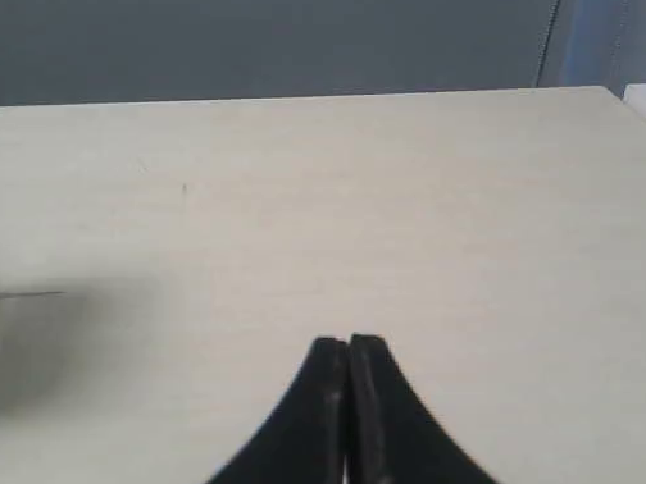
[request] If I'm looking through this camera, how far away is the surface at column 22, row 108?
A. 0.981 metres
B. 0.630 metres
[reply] B
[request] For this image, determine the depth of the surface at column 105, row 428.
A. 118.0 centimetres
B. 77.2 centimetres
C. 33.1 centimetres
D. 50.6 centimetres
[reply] C
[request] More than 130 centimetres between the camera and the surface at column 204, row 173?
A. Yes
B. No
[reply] B
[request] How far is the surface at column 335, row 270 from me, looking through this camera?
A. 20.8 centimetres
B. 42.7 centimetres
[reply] B
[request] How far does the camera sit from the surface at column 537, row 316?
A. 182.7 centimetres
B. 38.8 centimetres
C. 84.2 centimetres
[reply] B
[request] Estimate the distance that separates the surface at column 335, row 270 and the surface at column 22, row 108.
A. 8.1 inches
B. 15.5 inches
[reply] B
